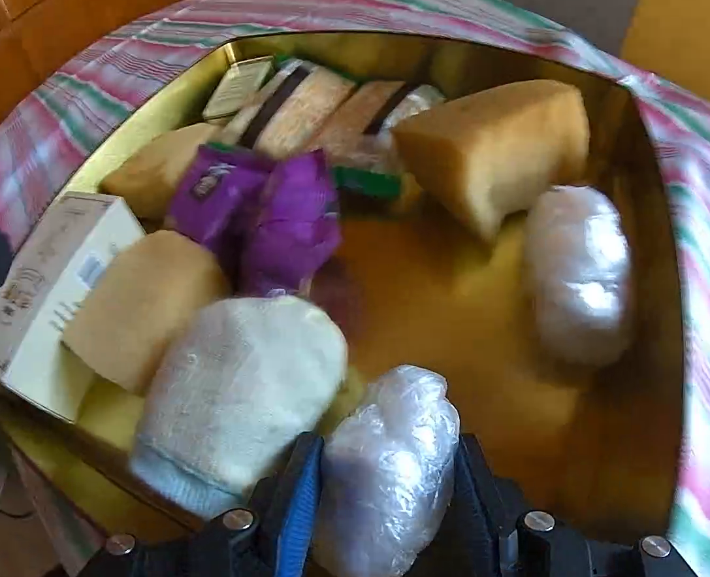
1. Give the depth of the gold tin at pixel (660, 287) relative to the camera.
0.112 metres
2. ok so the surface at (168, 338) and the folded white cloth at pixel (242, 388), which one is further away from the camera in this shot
the surface at (168, 338)
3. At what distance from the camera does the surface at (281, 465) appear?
0.108 metres
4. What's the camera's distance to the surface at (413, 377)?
0.117 metres
